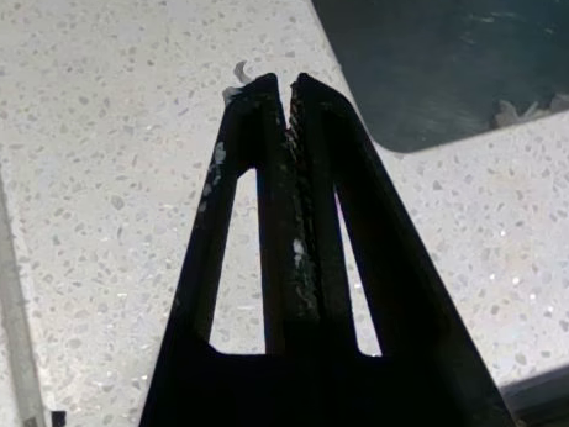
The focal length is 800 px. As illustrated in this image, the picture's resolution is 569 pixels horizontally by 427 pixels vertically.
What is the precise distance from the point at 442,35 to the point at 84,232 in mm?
420

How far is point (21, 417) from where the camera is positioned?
0.264 metres

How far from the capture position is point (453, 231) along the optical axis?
0.343m

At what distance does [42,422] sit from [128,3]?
196 millimetres

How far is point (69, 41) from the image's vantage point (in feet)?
1.194

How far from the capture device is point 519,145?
1.184 ft

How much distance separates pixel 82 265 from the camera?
1.070ft

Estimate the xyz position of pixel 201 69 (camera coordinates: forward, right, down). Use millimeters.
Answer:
(365, -39, -67)

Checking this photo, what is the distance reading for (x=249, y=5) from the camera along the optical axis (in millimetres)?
381

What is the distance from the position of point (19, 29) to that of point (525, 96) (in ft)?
1.378

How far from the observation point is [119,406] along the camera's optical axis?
1.009 ft

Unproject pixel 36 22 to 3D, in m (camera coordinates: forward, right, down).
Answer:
(0.365, -0.118, -0.091)

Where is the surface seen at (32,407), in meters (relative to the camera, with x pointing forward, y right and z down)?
(0.284, -0.090, 0.069)

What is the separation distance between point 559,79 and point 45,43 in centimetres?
44.1

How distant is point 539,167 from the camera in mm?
358

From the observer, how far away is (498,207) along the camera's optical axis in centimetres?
34.9

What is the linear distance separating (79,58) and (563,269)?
0.754ft
